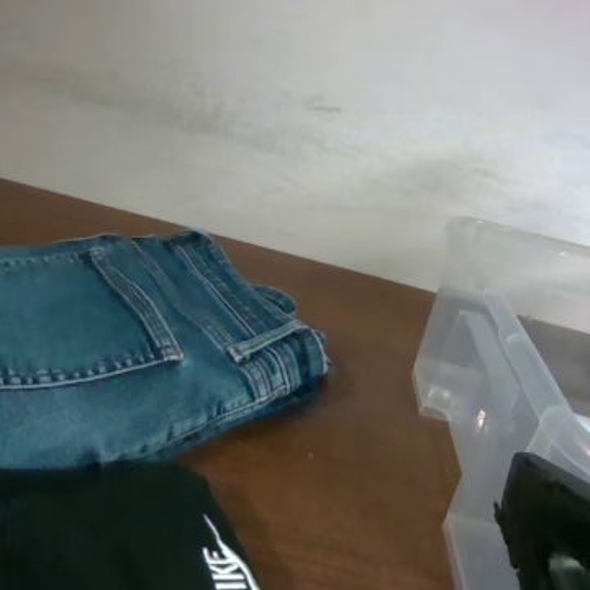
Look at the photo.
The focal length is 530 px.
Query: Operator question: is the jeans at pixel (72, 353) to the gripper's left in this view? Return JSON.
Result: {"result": true}
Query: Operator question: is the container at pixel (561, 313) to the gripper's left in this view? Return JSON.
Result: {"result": false}
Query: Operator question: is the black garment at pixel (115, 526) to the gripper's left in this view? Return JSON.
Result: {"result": true}
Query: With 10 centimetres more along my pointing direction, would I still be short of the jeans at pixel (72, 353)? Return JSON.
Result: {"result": true}
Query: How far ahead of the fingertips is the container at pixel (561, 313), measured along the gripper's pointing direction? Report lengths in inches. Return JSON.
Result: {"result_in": 12.0}
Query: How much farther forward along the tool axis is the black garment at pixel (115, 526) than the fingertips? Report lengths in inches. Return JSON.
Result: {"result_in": 4.0}
